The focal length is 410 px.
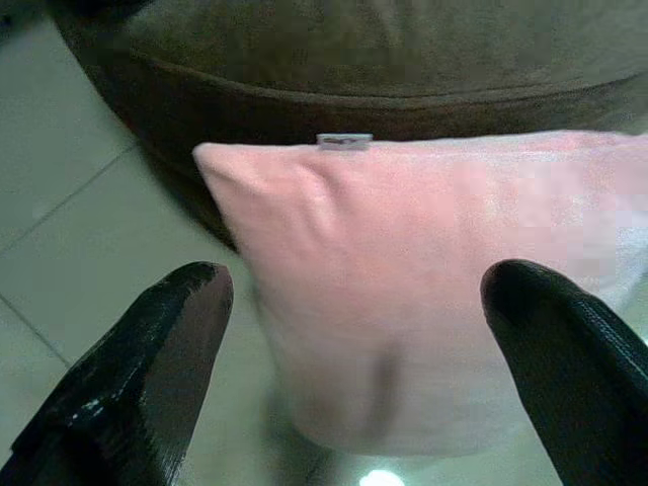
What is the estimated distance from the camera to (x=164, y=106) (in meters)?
0.322

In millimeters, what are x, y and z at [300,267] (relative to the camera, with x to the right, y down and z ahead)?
(-16, 15, 243)

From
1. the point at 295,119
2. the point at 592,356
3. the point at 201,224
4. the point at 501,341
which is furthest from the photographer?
the point at 201,224

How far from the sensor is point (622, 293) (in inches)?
8.81

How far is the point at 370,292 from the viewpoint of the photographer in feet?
0.772

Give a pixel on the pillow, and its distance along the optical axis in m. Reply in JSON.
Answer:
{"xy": [425, 263], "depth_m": 0.224}

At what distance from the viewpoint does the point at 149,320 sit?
0.230 feet

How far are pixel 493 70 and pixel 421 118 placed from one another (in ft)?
0.158

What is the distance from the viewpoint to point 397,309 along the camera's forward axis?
236 mm

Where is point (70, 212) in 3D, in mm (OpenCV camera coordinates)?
(-406, -47, 649)

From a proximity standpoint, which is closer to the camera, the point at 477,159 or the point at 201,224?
the point at 477,159

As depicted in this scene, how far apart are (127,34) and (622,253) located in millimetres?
346

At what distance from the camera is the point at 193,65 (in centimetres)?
27.6

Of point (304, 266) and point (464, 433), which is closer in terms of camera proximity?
point (304, 266)

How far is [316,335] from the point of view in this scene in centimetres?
26.7

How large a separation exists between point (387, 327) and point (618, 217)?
5.32 inches

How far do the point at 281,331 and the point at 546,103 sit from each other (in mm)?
225

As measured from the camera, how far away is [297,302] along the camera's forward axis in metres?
0.258
